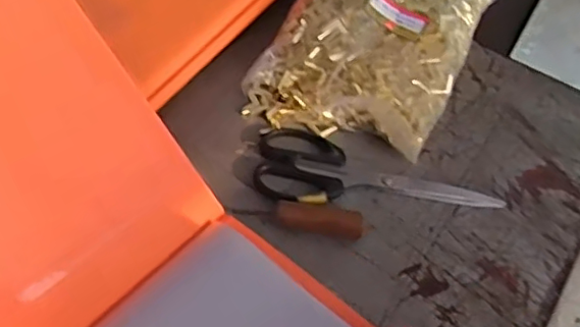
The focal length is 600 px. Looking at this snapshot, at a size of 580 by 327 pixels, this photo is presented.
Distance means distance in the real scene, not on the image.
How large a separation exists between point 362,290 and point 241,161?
143 millimetres

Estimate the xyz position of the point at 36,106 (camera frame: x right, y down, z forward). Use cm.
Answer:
(-18.0, -4.1, 41.1)

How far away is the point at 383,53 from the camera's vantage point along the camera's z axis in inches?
20.97

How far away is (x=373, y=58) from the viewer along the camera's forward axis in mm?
531

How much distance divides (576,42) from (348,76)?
46.8 centimetres

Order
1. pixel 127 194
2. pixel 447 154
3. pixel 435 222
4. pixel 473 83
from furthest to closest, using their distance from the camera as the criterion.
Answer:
pixel 473 83 > pixel 447 154 > pixel 435 222 > pixel 127 194

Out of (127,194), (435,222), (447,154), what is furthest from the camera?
(447,154)

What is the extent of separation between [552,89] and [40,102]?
1.493ft

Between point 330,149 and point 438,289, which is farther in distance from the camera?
point 330,149

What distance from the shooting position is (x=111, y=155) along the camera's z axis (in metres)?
0.43

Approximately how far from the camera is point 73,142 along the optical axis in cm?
42.0

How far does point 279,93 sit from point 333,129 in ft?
0.19

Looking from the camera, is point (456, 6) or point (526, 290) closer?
point (526, 290)

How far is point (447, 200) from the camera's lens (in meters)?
0.48

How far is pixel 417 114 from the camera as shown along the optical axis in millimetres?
528

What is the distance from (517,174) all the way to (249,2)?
274 mm

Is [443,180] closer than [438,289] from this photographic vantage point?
No

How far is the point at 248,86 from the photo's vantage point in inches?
20.89

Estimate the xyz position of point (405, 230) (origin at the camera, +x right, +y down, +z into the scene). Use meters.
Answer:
(0.087, 0.051, 0.466)

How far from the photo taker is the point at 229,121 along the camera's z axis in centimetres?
52.1

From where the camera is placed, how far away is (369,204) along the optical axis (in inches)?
18.74

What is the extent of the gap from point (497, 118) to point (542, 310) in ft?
0.60

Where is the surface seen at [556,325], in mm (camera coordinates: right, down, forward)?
(362, 221, 853)
